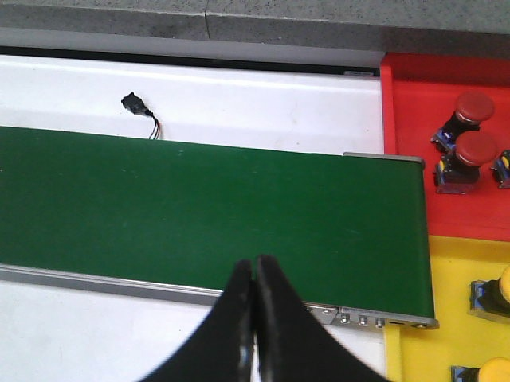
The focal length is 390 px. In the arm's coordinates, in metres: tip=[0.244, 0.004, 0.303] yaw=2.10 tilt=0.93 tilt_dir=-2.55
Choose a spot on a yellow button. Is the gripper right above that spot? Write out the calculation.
Yellow button: pixel (492, 369)
Where the gripper would land: (288, 376)
Offset right in the image ≈ 0.150 m
Offset up in the image ≈ -0.002 m
Image right, in the arm's axes = (cos(yaw), sin(yaw)) = (cos(2.10), sin(2.10)) = (-0.505, 0.863)
Image up, in the arm's axes = (-sin(yaw), cos(yaw)) = (-0.863, -0.505)
Move = offset right * image right + offset up * image up = 0.150 * (-0.505, 0.863) + (-0.002) * (-0.863, -0.505) = (-0.074, 0.130) m
Goal = tip + move = (0.244, 0.004) + (-0.074, 0.130) = (0.170, 0.134) m
Length of the move = sqrt((-0.074)^2 + 0.130^2) = 0.150 m
Lined up (within 0.02 m)? 0.150 >= 0.02, so no
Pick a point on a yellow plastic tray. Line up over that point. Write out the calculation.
Yellow plastic tray: pixel (420, 356)
Where the gripper would land: (288, 376)
Offset right in the image ≈ 0.119 m
Offset up in the image ≈ 0.019 m
Image right, in the arm's axes = (cos(yaw), sin(yaw)) = (cos(2.10), sin(2.10)) = (-0.505, 0.863)
Image up, in the arm's axes = (-sin(yaw), cos(yaw)) = (-0.863, -0.505)
Move = offset right * image right + offset up * image up = 0.119 * (-0.505, 0.863) + 0.019 * (-0.863, -0.505) = (-0.076, 0.093) m
Goal = tip + move = (0.244, 0.004) + (-0.076, 0.093) = (0.168, 0.097) m
Length of the move = sqrt((-0.076)^2 + 0.093^2) = 0.120 m
Lined up already (within 0.02 m)? 0.120 >= 0.02, so no
